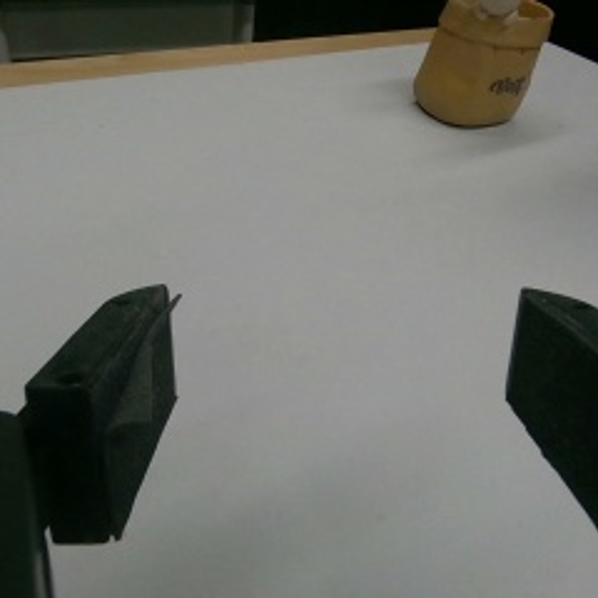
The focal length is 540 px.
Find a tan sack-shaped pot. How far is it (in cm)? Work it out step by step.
Location: (474, 75)
Edges: (433, 39), (528, 77)
Apparent size = sqrt((528 - 433)**2 + (77 - 39)**2) = 102 px
True size ~ 7.4 cm
Distance from the camera = focal length * true size / apparent size = 540 * 7.4 / 102 = 39.2 cm
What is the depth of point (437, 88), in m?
0.40
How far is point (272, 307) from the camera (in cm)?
23.9
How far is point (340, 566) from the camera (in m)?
0.16
